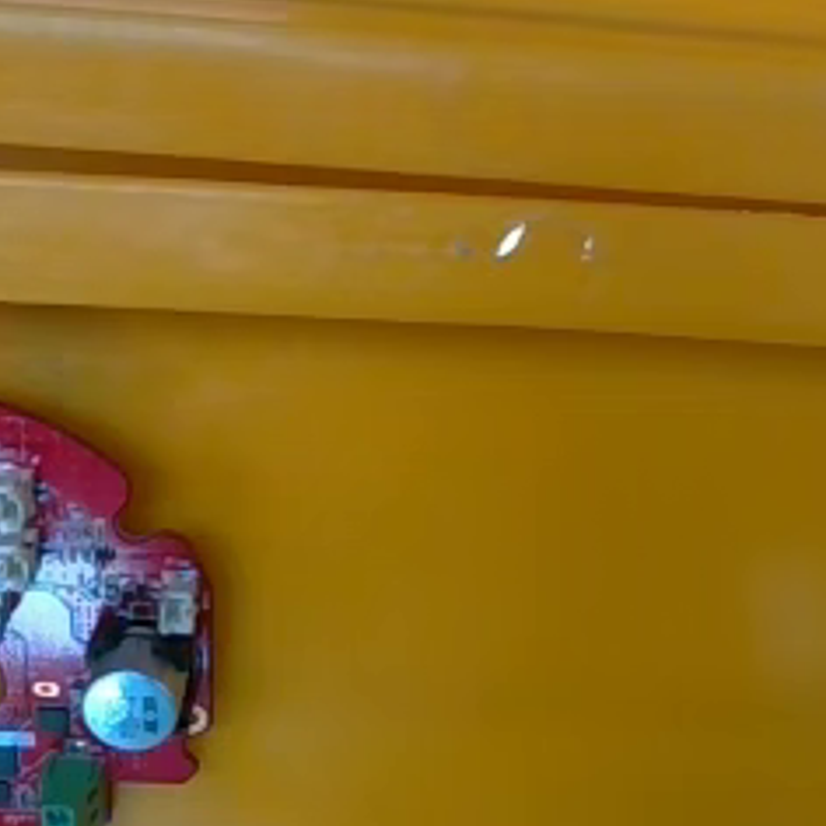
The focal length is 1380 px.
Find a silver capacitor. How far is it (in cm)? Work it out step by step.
Position in the image: (131, 691)
Endpoints: (97, 658), (171, 733)
Size in the image = √((171 − 97)² + (733 − 658)²) = 105 px
True size ≈ 1.7 cm
Distance = focal length × true size / size in the image = 1380 × 1.7 / 105 = 22.3 cm
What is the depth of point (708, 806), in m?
0.262
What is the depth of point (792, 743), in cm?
25.7
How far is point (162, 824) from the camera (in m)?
0.260
